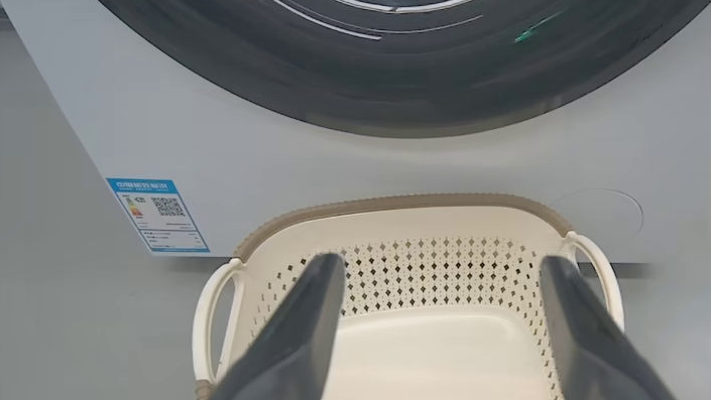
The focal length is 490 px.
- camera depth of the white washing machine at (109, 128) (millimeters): 476
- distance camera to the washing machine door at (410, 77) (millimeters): 342
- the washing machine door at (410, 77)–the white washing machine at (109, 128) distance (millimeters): 283
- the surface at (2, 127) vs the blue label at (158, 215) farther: surface at (2, 127)
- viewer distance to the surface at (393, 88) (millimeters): 349
